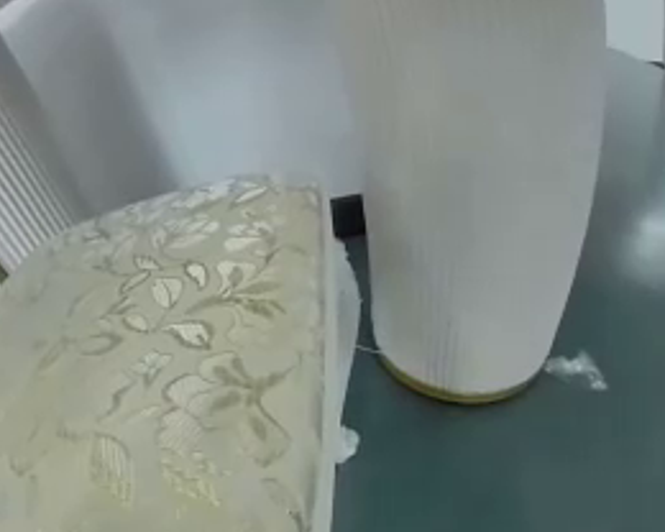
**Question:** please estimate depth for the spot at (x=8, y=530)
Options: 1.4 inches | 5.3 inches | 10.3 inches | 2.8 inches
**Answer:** 2.8 inches

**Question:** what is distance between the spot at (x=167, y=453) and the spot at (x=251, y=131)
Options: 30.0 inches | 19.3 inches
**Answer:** 30.0 inches

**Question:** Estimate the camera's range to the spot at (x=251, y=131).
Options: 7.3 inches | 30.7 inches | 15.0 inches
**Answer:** 30.7 inches

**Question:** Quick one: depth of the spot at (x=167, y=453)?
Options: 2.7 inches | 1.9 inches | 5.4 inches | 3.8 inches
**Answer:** 3.8 inches

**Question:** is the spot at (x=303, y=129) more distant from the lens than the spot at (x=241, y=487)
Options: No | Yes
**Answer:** Yes

